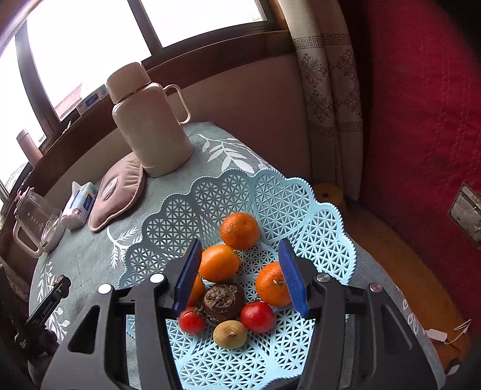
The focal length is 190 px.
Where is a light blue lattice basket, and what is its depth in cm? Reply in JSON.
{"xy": [284, 206], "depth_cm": 18.6}
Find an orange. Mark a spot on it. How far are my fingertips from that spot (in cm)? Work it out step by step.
Where the fingertips would meet: at (240, 247), depth ≈ 12.9 cm
Orange: at (239, 229), depth ≈ 17.8 cm
Forward = object depth − fingertip depth = 17.8 − 12.9 = 4.9 cm
Right of the fingertips ≈ 0.0 cm
Down from the fingertips ≈ -0.4 cm
Distance = √(forward² + right² + down²) = √(4.9² + 0.0² + (-0.4)²) = 4.9 cm
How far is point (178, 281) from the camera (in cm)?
7.7
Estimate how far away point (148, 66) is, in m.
0.494
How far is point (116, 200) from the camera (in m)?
0.303
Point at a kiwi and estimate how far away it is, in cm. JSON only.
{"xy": [229, 333], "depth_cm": 11.5}
